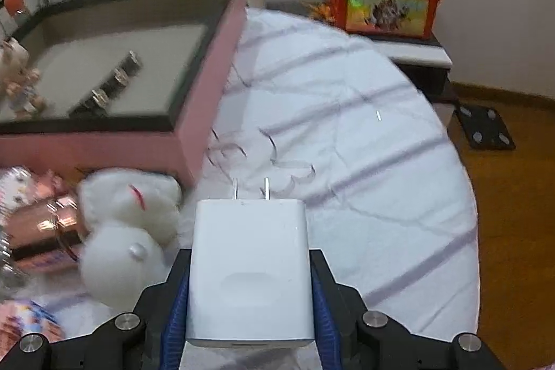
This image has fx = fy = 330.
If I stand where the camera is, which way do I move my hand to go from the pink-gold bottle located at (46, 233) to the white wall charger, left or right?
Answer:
right
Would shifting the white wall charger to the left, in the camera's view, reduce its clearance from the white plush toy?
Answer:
yes
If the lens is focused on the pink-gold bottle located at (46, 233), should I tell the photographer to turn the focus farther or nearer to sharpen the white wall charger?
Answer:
nearer
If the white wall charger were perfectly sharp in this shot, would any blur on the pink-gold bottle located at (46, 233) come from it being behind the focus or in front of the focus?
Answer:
behind the focus
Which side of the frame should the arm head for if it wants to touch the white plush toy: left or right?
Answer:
left
